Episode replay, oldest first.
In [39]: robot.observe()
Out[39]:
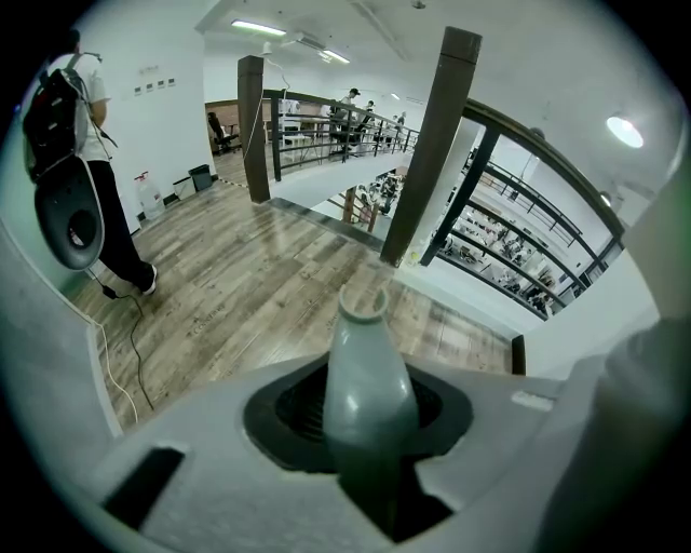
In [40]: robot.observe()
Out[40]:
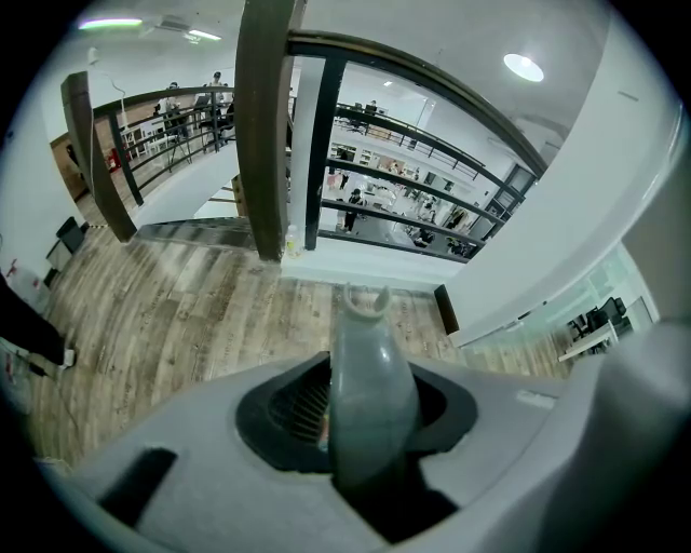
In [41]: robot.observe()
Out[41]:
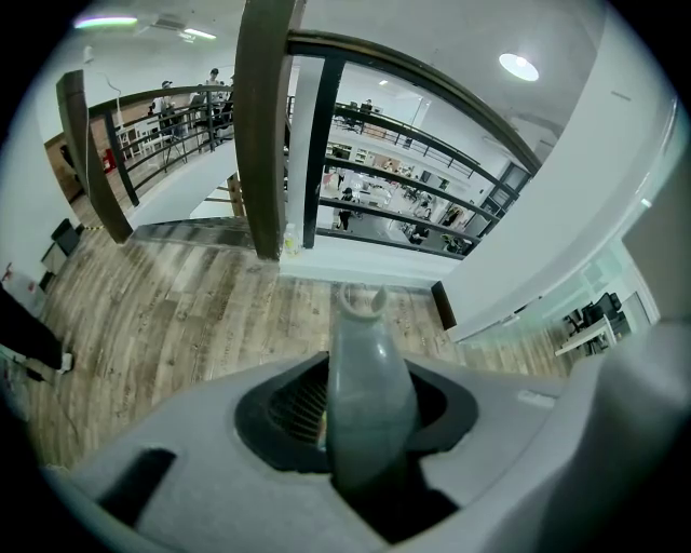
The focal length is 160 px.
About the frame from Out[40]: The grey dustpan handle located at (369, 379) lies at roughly 7.6cm from the camera.
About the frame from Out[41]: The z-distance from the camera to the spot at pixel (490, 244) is 71.1cm.
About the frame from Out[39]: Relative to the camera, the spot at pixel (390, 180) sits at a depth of 460.1cm.
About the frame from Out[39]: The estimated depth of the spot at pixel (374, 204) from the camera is 384.3cm.
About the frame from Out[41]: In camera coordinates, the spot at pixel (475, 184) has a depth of 490.3cm.
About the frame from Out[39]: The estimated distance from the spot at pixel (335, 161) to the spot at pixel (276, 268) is 271.0cm.
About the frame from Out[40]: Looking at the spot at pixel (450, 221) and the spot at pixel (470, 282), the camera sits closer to the spot at pixel (470, 282).
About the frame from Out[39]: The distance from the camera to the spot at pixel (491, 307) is 92.9cm.
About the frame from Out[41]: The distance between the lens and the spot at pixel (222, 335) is 63.1cm.
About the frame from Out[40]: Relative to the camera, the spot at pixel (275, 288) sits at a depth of 85.4cm.
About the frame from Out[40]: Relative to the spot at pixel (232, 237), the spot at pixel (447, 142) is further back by 314.1cm.
